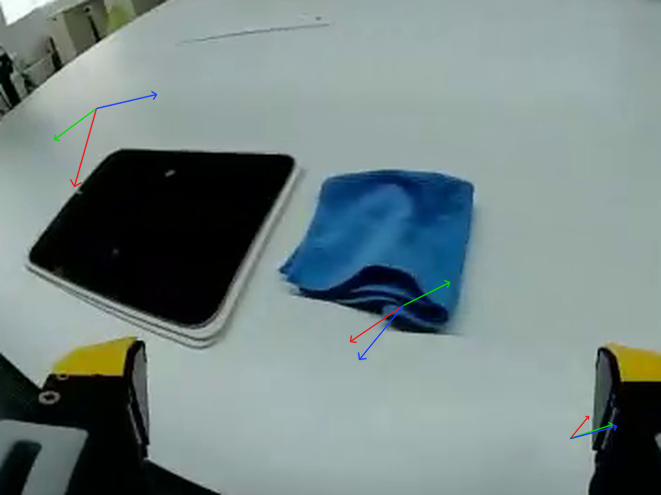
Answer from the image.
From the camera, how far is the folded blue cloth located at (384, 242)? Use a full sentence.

The z-distance from the camera to the folded blue cloth located at (384, 242) is 22 centimetres.

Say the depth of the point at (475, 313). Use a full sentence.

The camera is separated from the point at (475, 313) by 20 centimetres.

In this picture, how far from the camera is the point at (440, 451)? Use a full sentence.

Judging by eye, the point at (440, 451) is 16 centimetres from the camera.

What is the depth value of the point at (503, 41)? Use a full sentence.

The point at (503, 41) sits 41 centimetres from the camera.

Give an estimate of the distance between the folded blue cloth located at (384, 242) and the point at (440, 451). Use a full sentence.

The straight-line distance between the folded blue cloth located at (384, 242) and the point at (440, 451) is 12 centimetres.

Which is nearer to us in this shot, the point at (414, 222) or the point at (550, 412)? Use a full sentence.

Weighing the point at (414, 222) against the point at (550, 412) for camera distance, the nearer is the point at (550, 412).

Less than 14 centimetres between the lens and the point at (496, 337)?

nope

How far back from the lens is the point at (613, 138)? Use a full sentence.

The depth of the point at (613, 138) is 27 centimetres.

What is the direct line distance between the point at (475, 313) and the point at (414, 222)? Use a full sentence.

Measured in 3D, the distance from the point at (475, 313) to the point at (414, 222) is 6 centimetres.

